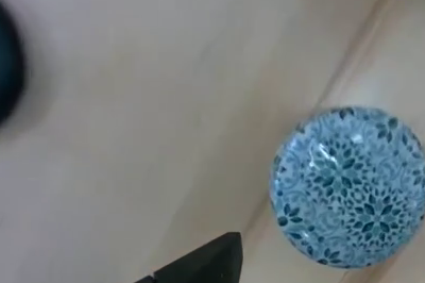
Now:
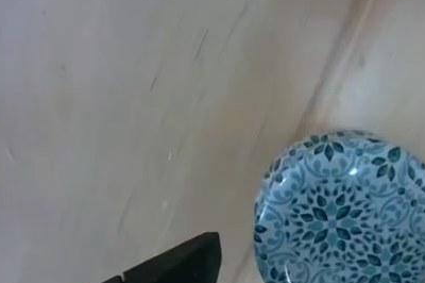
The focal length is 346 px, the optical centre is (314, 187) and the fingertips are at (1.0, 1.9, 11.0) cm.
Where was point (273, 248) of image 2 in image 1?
[289, 186]
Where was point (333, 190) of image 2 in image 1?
[342, 144]
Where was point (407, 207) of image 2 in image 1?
[399, 167]
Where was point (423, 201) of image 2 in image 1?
[412, 164]
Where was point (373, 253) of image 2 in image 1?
[369, 203]
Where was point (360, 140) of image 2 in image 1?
[368, 108]
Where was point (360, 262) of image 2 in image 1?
[358, 209]
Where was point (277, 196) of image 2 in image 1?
[299, 143]
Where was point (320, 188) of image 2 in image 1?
[333, 141]
